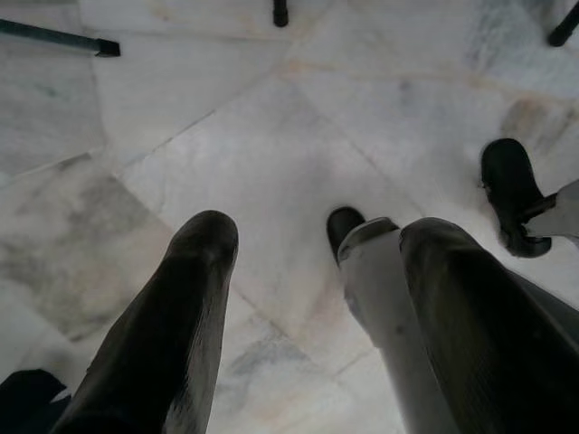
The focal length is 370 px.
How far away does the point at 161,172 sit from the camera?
600 millimetres

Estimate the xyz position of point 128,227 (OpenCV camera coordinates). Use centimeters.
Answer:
(-27.8, 2.0, 61.5)

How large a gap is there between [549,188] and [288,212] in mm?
424

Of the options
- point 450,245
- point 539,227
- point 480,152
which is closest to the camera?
point 450,245

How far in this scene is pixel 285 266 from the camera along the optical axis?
61.6cm

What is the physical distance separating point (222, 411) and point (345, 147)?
0.517 metres

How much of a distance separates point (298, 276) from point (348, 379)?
206 mm

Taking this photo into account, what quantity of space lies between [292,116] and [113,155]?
0.985 ft

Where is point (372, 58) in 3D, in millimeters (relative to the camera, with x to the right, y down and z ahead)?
(121, -242, 563)

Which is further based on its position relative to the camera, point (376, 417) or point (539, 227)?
point (376, 417)

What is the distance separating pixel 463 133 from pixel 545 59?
0.519ft

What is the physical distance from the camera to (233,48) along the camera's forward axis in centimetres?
56.7

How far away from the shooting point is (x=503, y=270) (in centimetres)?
7.2

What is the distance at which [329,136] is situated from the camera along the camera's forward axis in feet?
1.918

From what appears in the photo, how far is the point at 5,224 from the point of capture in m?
0.626

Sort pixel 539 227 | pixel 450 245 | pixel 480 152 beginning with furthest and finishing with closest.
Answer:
pixel 480 152
pixel 539 227
pixel 450 245

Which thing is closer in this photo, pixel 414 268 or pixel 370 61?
pixel 414 268

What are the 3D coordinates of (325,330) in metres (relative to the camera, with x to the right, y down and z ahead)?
(0.054, 0.198, 0.628)

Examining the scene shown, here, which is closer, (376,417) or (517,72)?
(517,72)

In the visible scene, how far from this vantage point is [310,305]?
2.043 feet

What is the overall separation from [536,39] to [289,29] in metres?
0.371

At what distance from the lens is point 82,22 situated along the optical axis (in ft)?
1.851

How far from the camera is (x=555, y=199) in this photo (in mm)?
453
